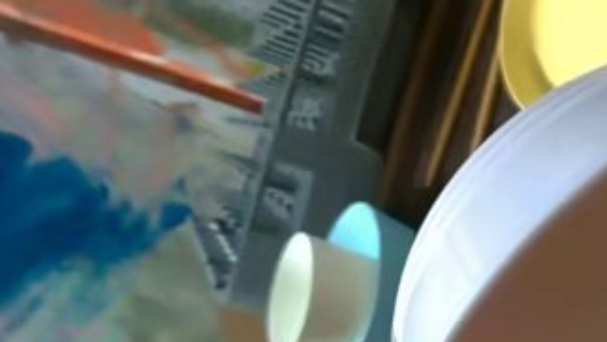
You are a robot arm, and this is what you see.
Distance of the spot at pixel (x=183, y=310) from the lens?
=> 1.097 meters
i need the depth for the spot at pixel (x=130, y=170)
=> 1.046 meters
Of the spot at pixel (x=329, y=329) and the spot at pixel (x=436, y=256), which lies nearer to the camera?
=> the spot at pixel (x=436, y=256)
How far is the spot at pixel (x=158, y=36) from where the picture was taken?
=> 1.026 meters
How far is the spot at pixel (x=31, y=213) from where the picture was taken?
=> 1.023 meters
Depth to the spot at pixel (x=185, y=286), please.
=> 1.091 meters
